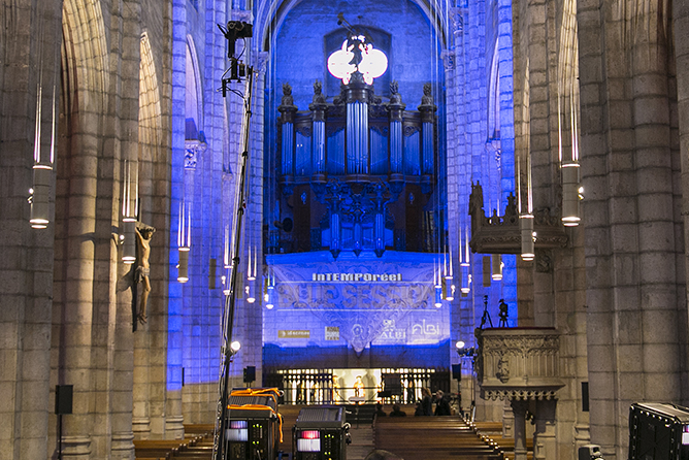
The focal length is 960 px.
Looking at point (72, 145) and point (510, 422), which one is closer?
point (72, 145)

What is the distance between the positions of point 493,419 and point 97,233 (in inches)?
498

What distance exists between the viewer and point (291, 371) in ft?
115

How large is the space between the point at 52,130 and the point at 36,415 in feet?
12.3

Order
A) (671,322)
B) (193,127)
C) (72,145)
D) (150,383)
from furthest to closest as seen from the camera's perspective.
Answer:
(193,127), (150,383), (72,145), (671,322)

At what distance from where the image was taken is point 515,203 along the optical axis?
55.4ft

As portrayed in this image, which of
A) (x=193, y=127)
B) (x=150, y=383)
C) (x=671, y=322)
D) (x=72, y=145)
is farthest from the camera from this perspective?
(x=193, y=127)

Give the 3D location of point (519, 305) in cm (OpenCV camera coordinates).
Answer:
(343, 149, 1871)

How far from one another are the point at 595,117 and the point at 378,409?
16405 mm

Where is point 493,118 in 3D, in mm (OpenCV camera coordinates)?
(4168, -3128, 26626)

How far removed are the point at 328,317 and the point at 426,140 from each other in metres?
9.68

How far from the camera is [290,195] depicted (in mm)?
40859

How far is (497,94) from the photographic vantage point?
84.6ft

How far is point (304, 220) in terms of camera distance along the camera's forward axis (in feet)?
133

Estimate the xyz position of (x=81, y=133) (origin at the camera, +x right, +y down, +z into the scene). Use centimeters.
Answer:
(-441, -162, 1616)

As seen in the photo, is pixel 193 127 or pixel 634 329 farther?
pixel 193 127

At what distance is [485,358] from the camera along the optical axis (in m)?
14.7

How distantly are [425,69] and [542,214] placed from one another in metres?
28.6

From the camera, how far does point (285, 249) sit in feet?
132

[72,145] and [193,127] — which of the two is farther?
[193,127]

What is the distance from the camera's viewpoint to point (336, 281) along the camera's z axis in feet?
118

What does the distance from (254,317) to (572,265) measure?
20.4 m

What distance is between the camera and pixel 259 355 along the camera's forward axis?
1353 inches
